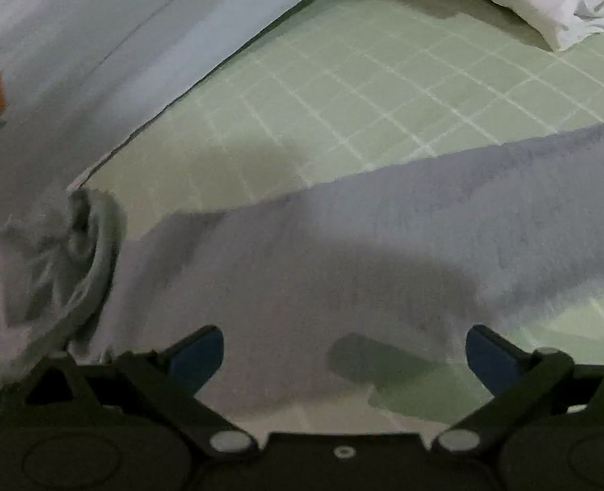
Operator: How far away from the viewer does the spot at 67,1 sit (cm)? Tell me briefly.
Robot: Measured from the camera, the spot at 67,1 is 27.7 centimeters away.
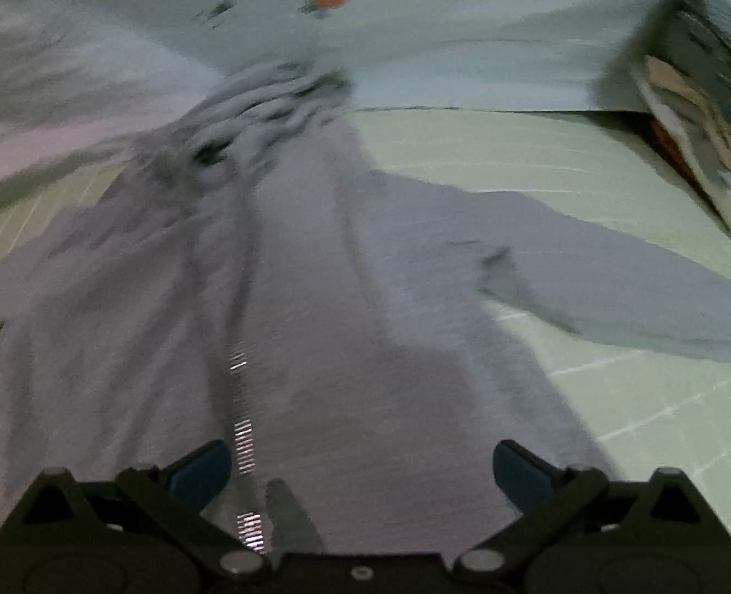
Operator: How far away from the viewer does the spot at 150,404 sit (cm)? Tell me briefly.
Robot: Measured from the camera, the spot at 150,404 is 18.0 centimeters away.
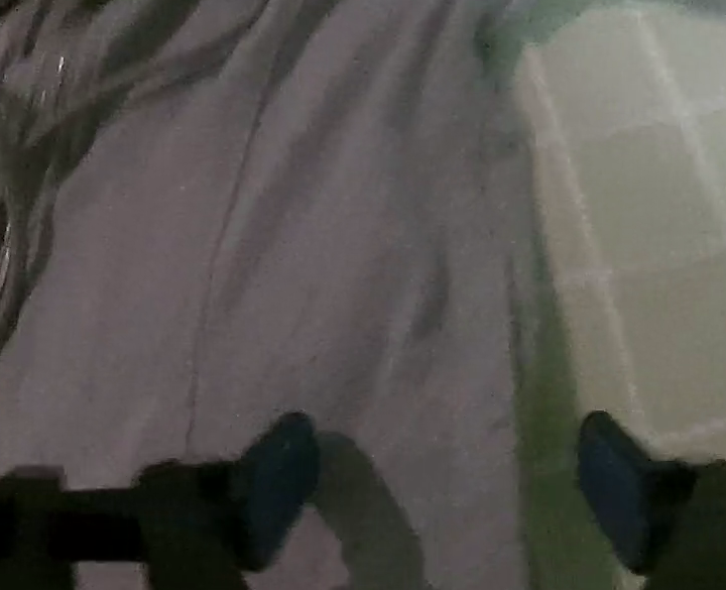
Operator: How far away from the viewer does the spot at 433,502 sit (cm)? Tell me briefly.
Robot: Measured from the camera, the spot at 433,502 is 16.3 centimeters away.
